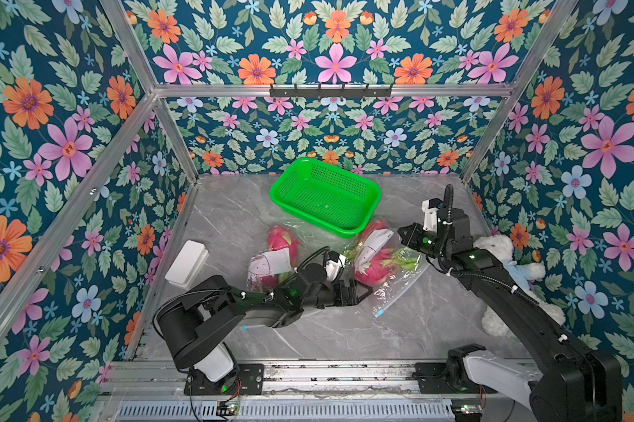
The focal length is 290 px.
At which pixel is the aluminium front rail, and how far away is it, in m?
(124, 392), 0.736 m
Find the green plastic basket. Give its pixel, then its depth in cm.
(331, 194), 115.5 cm
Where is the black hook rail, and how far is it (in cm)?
(295, 92), 93.5 cm
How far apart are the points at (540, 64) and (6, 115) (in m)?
1.318
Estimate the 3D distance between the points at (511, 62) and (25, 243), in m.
1.330
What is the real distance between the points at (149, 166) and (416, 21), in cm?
94.5
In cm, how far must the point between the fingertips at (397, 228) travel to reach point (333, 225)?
21.8
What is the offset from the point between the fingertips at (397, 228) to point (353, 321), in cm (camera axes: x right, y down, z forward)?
-12.4, 28.0, 2.6
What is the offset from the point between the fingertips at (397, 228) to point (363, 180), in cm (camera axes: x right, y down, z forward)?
-5.4, -16.1, 26.6
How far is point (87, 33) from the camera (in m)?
0.702
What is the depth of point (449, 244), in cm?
61.5
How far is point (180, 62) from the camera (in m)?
0.885
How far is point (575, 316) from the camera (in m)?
0.757
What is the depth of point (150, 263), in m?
0.972
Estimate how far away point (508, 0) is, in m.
0.762
